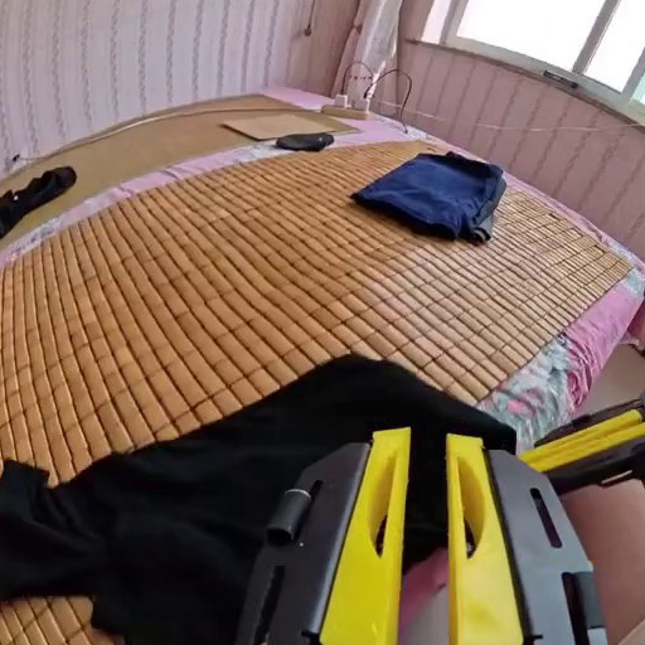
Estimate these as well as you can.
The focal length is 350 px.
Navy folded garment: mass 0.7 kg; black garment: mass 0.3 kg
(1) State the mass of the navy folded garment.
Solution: 0.7 kg
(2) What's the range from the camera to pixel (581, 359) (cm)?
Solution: 57.2 cm.
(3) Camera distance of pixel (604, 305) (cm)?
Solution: 70.6 cm.
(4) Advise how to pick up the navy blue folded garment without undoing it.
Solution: Slide one jaw under the folded stack and grip all its layers together before lifting gently.
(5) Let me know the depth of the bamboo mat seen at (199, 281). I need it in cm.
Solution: 66.6 cm.
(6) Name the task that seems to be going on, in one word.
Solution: Folding
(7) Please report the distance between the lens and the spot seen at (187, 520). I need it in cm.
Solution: 33.9 cm.
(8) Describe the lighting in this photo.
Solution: Bright daylight from the window
